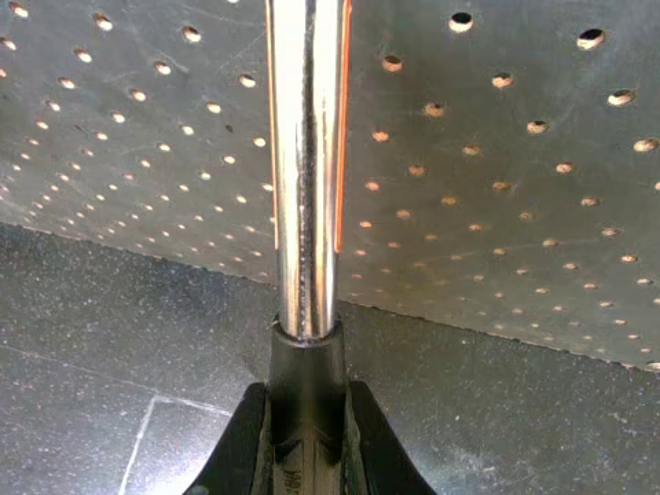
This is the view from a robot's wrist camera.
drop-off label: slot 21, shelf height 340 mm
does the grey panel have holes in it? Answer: Yes, it has rows of round holes.
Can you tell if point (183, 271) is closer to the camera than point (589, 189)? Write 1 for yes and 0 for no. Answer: 0
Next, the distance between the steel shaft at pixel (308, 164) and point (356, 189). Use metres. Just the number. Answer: 0.092
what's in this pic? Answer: A shiny metal tube with a black fitting at its lower end stands out in front of a grey panel full of holes and a dark speckled surface.
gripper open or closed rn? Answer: It looks closed, with the black jaws up against the black fitting on the tube.
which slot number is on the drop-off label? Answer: slot 21
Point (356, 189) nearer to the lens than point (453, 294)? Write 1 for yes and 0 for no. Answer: 1
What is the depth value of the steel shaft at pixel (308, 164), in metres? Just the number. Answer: 0.070
